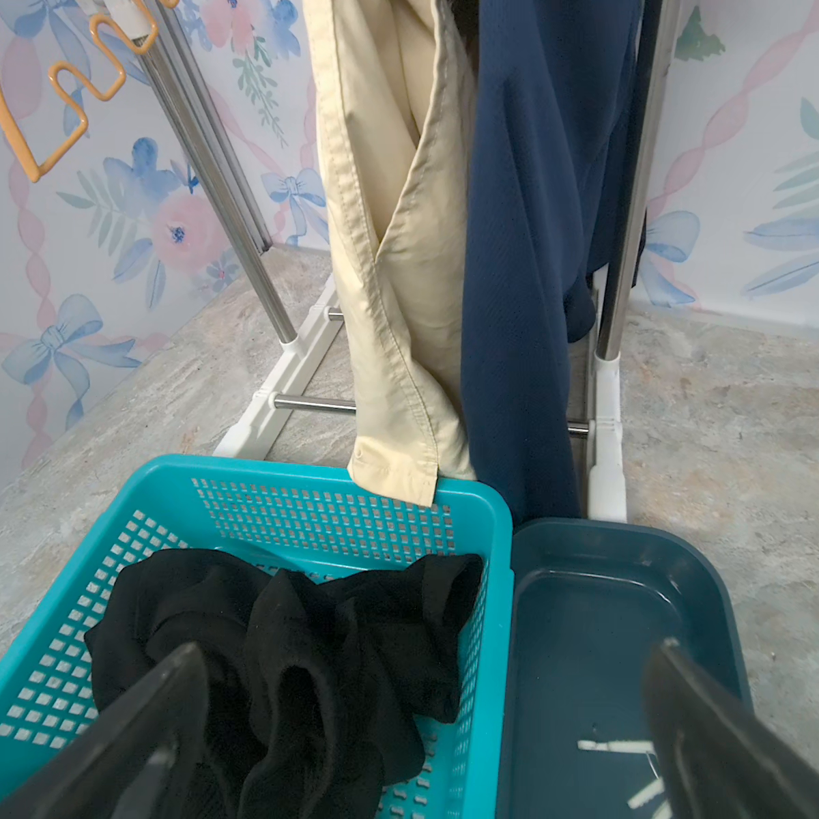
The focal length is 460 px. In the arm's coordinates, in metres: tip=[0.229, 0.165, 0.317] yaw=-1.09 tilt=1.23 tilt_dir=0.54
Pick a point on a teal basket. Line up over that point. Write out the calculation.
Teal basket: at (289, 516)
Going straight down, the gripper lands at: (510, 818)
Error right in the image ≈ -0.184 m
Error up in the image ≈ 0.199 m
Image right, in the arm's axes = (cos(yaw), sin(yaw)) = (cos(-1.09), sin(-1.09)) = (0.462, -0.887)
Image up, in the arm's axes = (-sin(yaw), cos(yaw)) = (0.887, 0.462)
Move = error right * image right + error up * image up = -0.184 * (0.462, -0.887) + 0.199 * (0.887, 0.462) = (0.092, 0.255) m
New position = tip + move = (0.229, 0.165) + (0.092, 0.255) = (0.321, 0.420) m
Length of the move = sqrt(0.092^2 + 0.255^2) = 0.271 m
Lined up to begin with (within 0.02 m)? 0.271 >= 0.02, so no
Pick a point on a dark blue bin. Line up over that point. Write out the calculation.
Dark blue bin: at (616, 587)
Going straight down, the gripper lands at: (510, 818)
Error right in the image ≈ 0.103 m
Error up in the image ≈ 0.141 m
Image right, in the arm's axes = (cos(yaw), sin(yaw)) = (cos(-1.09), sin(-1.09)) = (0.462, -0.887)
Image up, in the arm's axes = (-sin(yaw), cos(yaw)) = (0.887, 0.462)
Move = error right * image right + error up * image up = 0.103 * (0.462, -0.887) + 0.141 * (0.887, 0.462) = (0.173, -0.026) m
New position = tip + move = (0.229, 0.165) + (0.173, -0.026) = (0.402, 0.139) m
Length of the move = sqrt(0.173^2 + (-0.026)^2) = 0.175 m
Lined up to begin with (within 0.02 m)? 0.175 >= 0.02, so no
